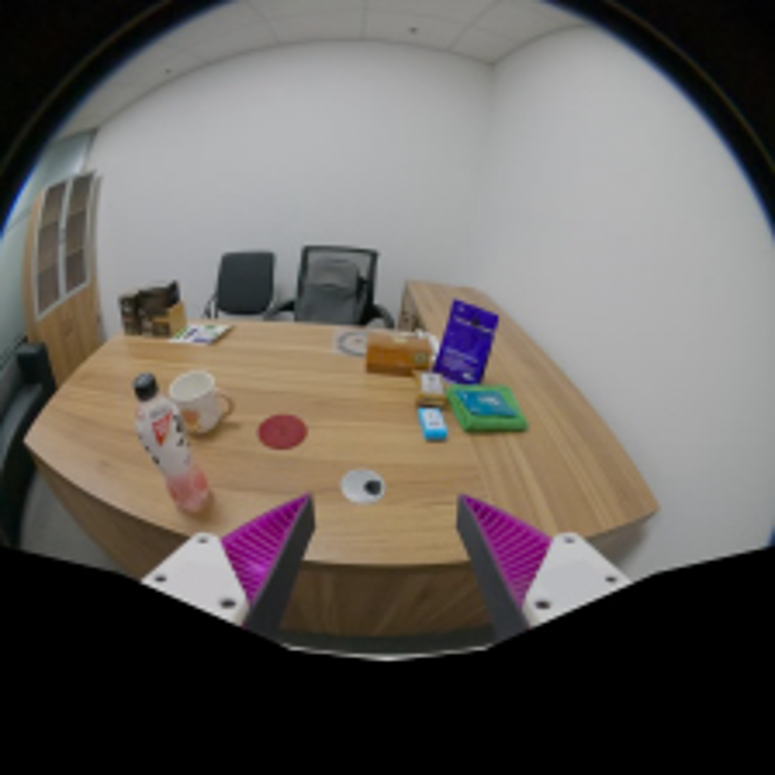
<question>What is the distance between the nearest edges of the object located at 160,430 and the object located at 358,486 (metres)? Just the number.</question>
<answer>0.195</answer>
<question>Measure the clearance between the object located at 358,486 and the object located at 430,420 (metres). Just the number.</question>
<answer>0.127</answer>
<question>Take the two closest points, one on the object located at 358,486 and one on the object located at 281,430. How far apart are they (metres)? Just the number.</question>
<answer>0.110</answer>
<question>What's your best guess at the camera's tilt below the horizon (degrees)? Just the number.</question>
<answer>33</answer>
